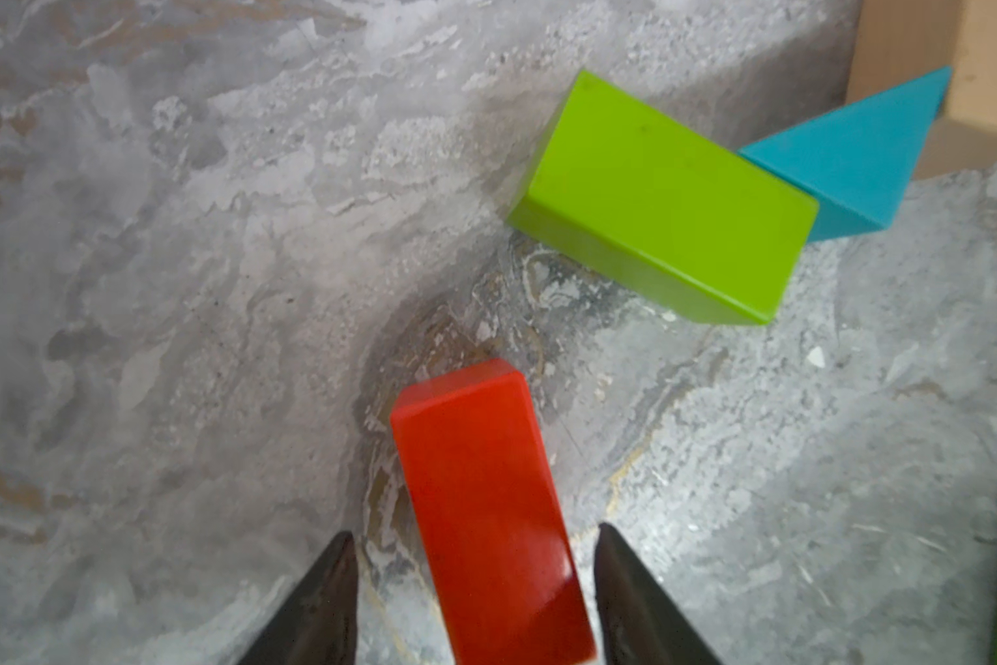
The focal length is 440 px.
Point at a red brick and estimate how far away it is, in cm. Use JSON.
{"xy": [470, 438], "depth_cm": 8.4}
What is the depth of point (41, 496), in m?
0.104
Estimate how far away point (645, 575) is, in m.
0.076
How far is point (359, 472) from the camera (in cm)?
11.0
